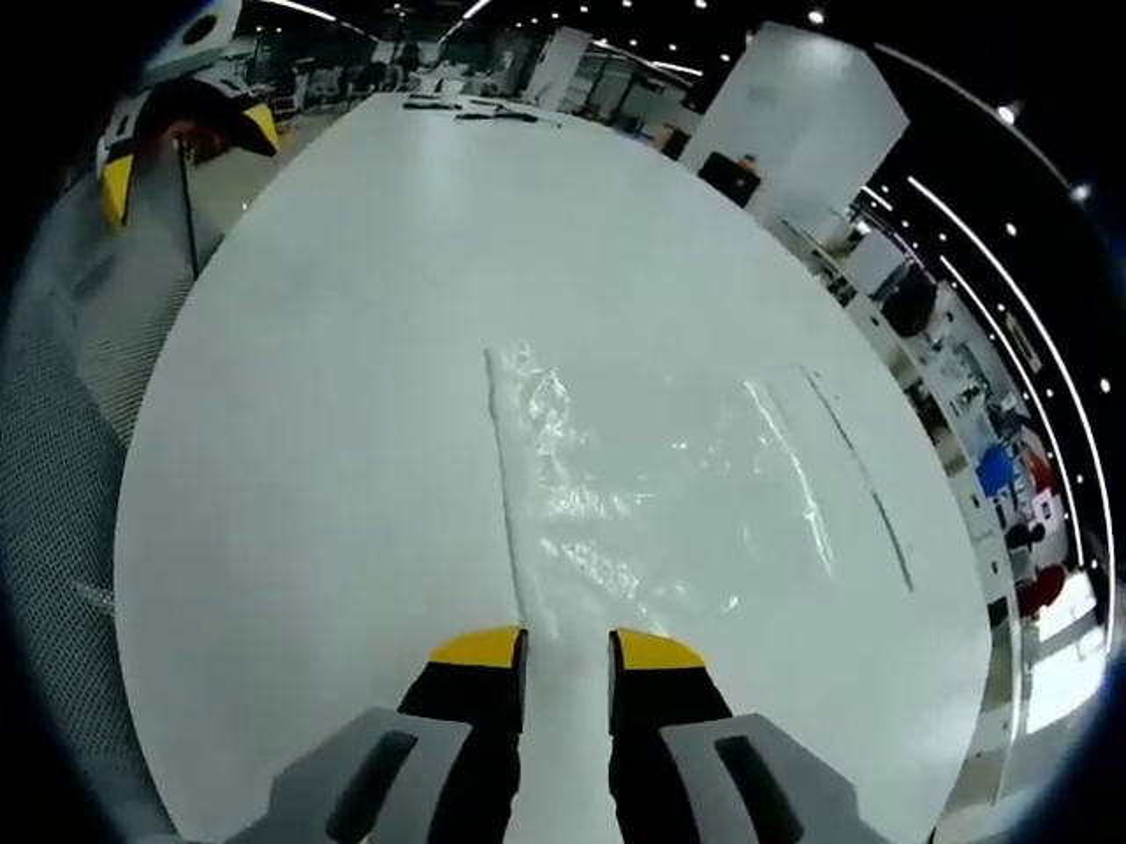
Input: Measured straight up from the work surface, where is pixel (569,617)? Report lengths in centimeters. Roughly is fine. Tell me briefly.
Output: Its height is 0 centimeters.
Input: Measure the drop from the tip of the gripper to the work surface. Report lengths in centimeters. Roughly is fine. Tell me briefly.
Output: The tips are 2 centimeters up.
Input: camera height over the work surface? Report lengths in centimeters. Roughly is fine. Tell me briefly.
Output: It's 14 centimeters up.
